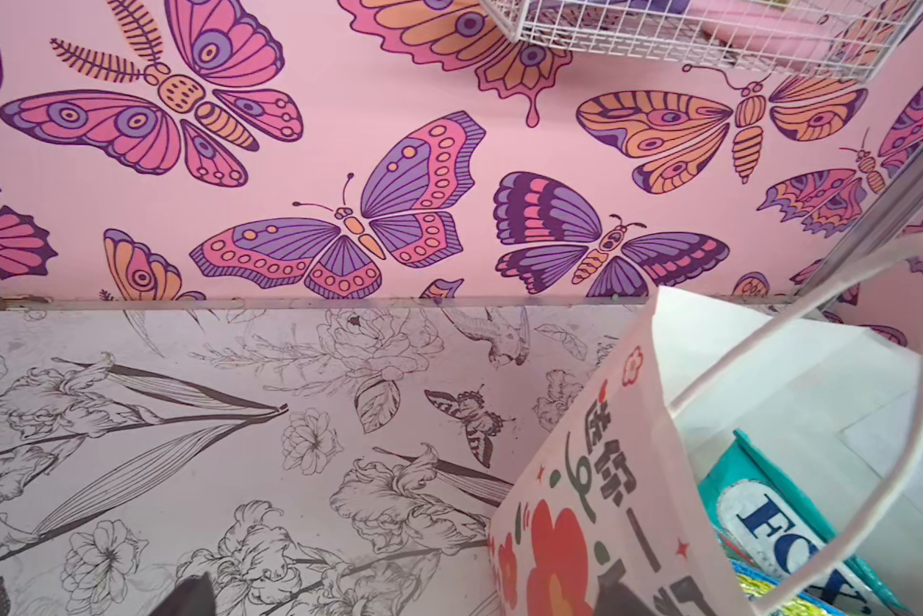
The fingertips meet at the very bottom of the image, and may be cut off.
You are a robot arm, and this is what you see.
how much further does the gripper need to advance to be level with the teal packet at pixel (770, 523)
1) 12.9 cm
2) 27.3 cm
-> 1
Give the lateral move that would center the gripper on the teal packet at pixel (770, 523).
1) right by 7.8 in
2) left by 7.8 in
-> 1
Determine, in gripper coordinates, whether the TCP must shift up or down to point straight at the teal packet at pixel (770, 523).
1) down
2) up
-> 1
